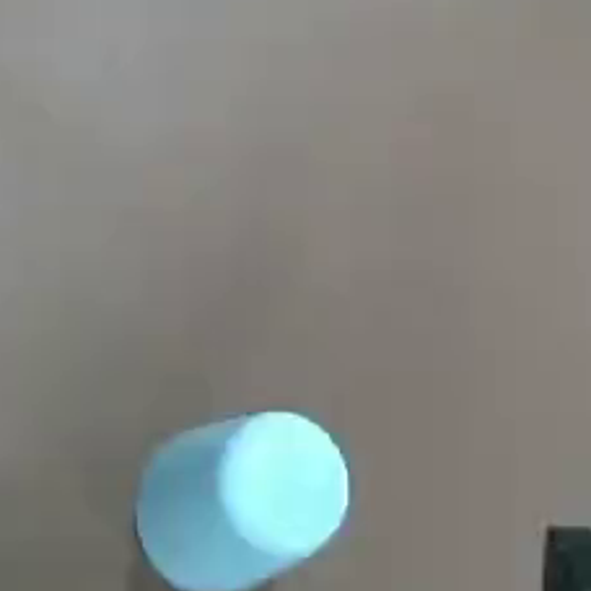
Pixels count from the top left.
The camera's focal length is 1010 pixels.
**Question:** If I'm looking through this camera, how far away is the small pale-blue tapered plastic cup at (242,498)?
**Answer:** 388 mm

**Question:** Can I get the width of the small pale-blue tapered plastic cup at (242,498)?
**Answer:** 66 mm

